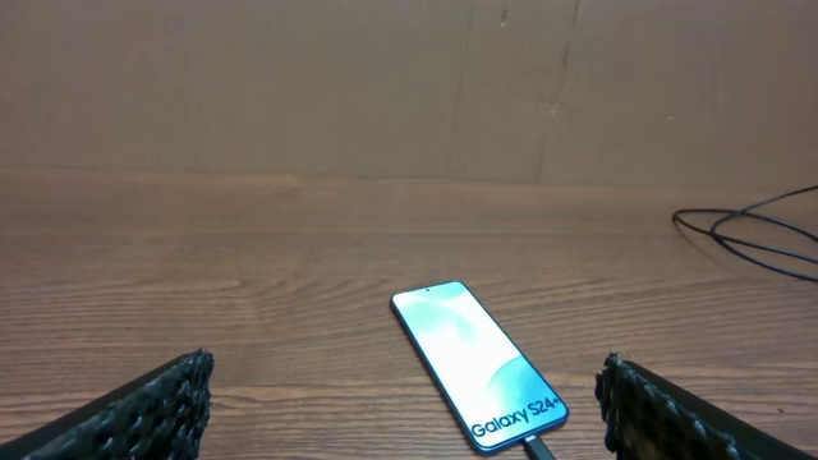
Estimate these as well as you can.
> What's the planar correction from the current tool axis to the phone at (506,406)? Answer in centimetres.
6.6 centimetres right, 15.7 centimetres down
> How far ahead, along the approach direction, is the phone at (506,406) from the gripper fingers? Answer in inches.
~5.0 inches
